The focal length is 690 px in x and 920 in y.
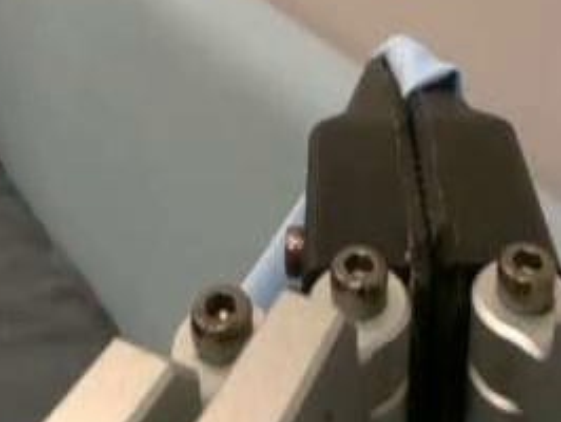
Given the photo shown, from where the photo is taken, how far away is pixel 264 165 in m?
0.702

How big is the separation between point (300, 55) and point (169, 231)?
0.771 ft

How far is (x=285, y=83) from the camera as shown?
0.695 m

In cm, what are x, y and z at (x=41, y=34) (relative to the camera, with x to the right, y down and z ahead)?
(-34.8, -19.5, 101.2)

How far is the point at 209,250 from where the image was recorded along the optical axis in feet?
2.563

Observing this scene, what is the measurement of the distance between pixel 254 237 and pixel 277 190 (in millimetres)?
54

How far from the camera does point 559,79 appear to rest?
582 millimetres

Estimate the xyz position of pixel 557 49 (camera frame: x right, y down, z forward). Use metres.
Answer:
(0.243, -0.106, 0.578)

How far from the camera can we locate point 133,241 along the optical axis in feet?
2.934

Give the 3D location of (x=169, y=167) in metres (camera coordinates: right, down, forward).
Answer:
(-0.129, -0.041, 0.821)

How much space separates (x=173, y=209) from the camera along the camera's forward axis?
823 mm

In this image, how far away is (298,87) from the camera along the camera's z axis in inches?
27.14

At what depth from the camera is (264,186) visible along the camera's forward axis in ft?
2.314

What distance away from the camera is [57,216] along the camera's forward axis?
40.92 inches
